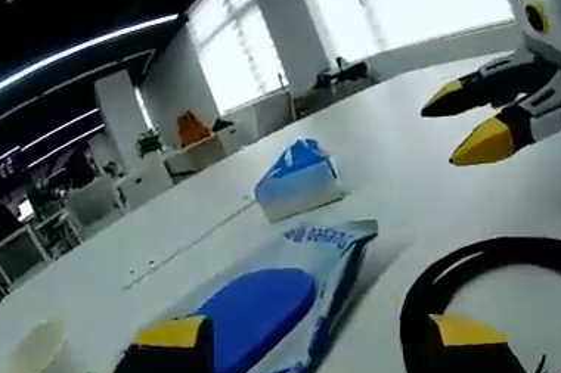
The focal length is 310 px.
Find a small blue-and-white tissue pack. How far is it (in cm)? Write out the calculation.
Location: (303, 183)
Endpoints: (253, 194), (332, 163)
Size in the image = √((332 − 253)² + (194 − 163)²) = 85 px
Real size ≈ 10.7 cm
Depth = focal length × real size / size in the image = 310 × 10.7 / 85 = 39.0 cm
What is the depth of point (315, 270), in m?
0.230
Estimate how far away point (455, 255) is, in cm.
18.8
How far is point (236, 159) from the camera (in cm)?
98.3
